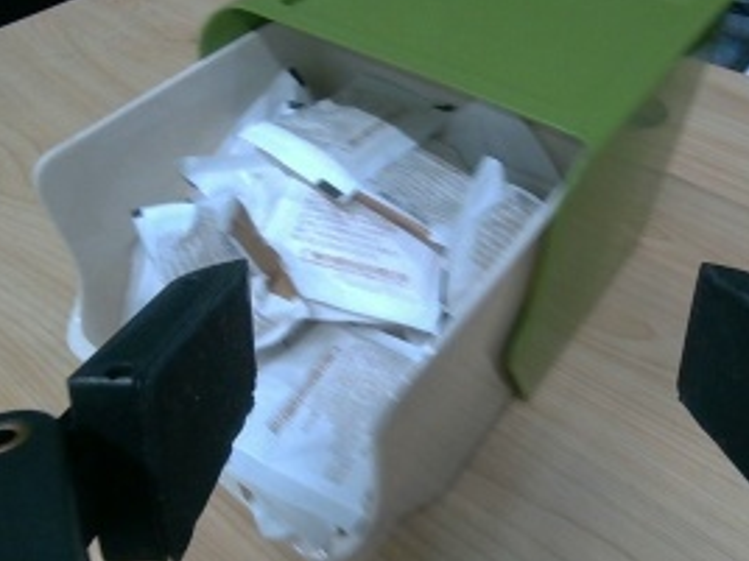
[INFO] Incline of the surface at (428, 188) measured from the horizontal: 10°
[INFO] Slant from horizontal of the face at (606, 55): 1°
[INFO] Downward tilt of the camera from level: 49°
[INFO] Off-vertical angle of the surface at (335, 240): 68°
